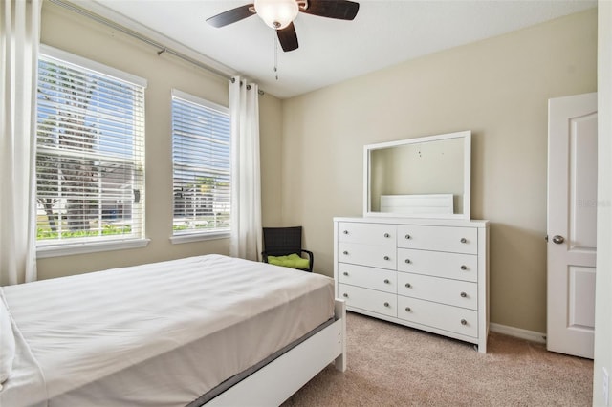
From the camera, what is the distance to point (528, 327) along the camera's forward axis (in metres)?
2.48

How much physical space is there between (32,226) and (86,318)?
50.6 inches

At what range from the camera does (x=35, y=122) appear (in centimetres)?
200

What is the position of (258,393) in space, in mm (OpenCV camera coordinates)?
(-226, 905, 1352)

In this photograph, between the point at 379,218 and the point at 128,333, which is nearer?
the point at 128,333

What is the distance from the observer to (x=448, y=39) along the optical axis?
2.69 m

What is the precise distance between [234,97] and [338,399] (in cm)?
315

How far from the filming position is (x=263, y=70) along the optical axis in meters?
3.32

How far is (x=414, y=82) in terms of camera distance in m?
3.05

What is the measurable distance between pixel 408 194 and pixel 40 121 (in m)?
3.25

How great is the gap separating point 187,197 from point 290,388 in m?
2.25

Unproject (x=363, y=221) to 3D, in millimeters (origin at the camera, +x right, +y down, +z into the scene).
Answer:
(590, 180, 2889)

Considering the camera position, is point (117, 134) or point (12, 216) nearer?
point (12, 216)

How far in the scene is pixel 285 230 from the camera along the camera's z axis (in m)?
3.82

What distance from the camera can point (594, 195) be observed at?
2.12 meters

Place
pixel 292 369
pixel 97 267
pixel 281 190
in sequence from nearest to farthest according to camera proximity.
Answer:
1. pixel 292 369
2. pixel 97 267
3. pixel 281 190

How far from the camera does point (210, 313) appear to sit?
4.17ft

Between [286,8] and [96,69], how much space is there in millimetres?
1773

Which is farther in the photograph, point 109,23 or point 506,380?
point 109,23

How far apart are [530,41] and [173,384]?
3524mm

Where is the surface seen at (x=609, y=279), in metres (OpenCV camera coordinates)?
(1.28, 0.32, 1.20)

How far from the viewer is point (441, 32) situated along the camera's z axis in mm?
2566

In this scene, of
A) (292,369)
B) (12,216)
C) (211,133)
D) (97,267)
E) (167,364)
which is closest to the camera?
(167,364)
